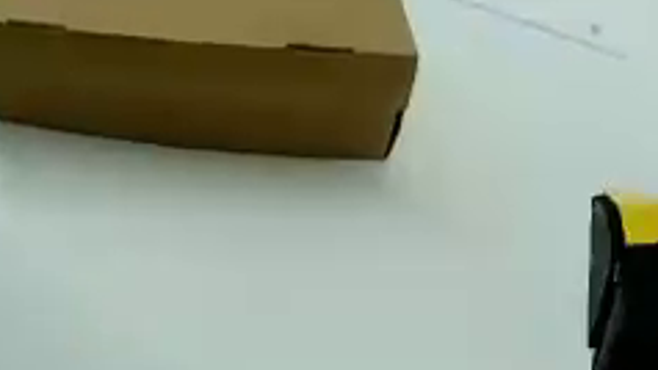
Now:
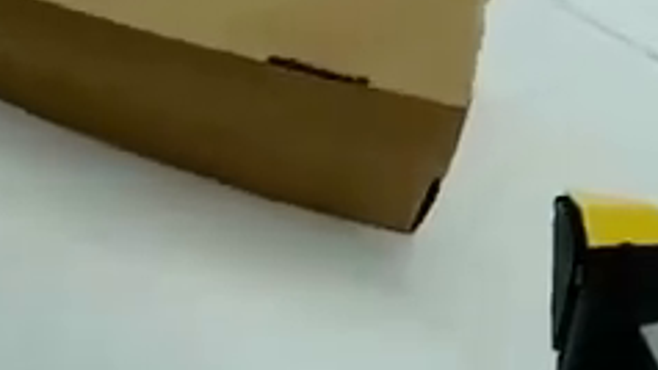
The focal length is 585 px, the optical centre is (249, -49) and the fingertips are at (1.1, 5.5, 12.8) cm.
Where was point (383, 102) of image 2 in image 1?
[365, 63]
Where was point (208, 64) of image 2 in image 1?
[232, 60]
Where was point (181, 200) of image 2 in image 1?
[199, 171]
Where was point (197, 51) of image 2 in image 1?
[231, 50]
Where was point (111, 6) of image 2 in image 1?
[149, 29]
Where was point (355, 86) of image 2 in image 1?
[344, 55]
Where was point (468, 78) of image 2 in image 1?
[413, 40]
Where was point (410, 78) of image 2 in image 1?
[377, 43]
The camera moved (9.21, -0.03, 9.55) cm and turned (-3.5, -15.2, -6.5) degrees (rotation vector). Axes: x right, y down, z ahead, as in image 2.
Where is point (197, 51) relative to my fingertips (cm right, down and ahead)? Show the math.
In image 1: (231, 50)
Lens distortion: small
Without the rotation = (231, 50) rotated by (3.5, 15.2, 6.5) degrees = (379, 22)
Disparity in x = 379 − 197 = 182 px
Pixels from centre = 379 − 249 = 130 px
Depth = (focal length × move right − pixels from centre × move ahead) ÷ disparity = (585 × 9.21 − 130 × 9.55) ÷ 182 = (5387.85 − 1241.5) ÷ 182 = 4146.35 ÷ 182 = 22.8 cm
Right of the camera = (x − centre x) × depth ÷ focal length = (197 − 249) × 22.8 ÷ 585 = -2.0 cm
Down from the camera = (y − centre y) × depth ÷ focal length = (51 − (-49)) × 22.8 ÷ 585 = 3.9 cm
Offset = (right, down, depth) − fingertips = (-2.0, 3.9, 22.8) − (1.1, 5.5, 12.8) = (-3.1, -1.6, 10.0) cm
Between the fingers? no
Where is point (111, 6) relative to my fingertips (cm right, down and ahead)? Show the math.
In image 1: (149, 29)
Lens distortion: small
Without the rotation = (149, 29) rotated by (3.5, 15.2, 6.5) degrees = (299, -11)
Disparity in x = 299 − 111 = 188 px
Pixels from centre = 299 − 249 = 50 px
Depth = (focal length × move right − pixels from centre × move ahead) ÷ disparity = (585 × 9.21 − 50 × 9.55) ÷ 188 = (5387.85 − 477.5) ÷ 188 = 4910.35 ÷ 188 = 26.1 cm
Right of the camera ≈ -6.3 cm
Down from the camera ≈ 2.5 cm
Offset = (right, down, depth) − fingertips = (-6.3, 2.5, 26.1) − (1.1, 5.5, 12.8) = (-7.4, -3.0, 13.3) cm
Between the fingers? no
